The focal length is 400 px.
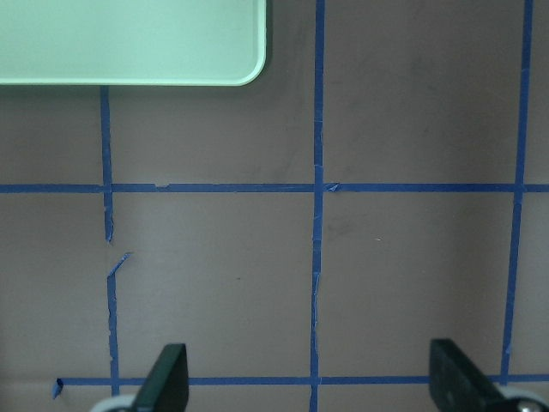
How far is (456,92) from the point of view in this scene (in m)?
0.448

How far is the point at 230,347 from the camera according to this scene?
478 mm

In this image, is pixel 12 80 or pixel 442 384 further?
pixel 12 80

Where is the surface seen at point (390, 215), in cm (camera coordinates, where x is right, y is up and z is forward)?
(13.4, -0.9, 46.3)

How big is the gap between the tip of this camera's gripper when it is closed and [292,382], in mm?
360

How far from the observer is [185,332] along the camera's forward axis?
0.475 metres

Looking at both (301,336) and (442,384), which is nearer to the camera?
(442,384)

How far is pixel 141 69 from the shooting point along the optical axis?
43.7 cm

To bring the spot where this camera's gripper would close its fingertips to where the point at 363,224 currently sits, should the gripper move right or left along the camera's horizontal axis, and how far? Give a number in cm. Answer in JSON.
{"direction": "right", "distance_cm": 9.0}

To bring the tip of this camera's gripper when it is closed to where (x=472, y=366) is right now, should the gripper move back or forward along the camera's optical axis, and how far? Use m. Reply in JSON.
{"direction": "back", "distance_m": 0.037}

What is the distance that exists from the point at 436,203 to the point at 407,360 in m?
0.193

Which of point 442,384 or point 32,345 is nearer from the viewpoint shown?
point 442,384

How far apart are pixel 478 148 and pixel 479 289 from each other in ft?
0.548

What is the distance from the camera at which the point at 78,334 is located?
0.472 meters

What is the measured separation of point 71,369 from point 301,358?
0.908 ft

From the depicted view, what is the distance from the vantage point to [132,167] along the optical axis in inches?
17.74

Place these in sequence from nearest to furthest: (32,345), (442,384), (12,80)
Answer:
1. (442,384)
2. (12,80)
3. (32,345)

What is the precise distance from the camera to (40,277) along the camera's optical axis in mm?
463

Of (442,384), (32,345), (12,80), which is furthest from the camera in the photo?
(32,345)

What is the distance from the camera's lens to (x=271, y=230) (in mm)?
463

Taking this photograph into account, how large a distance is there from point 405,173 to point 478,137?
0.092 m

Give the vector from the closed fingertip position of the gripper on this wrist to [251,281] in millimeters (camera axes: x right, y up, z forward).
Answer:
(-40, -29, 309)

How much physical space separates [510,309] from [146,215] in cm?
44.8

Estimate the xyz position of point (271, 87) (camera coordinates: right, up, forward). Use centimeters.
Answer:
(-0.5, 13.3, 44.4)

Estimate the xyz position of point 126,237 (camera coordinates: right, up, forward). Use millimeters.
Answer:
(-172, -35, 460)

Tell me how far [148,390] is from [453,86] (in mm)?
450

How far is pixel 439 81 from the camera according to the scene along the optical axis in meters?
0.446
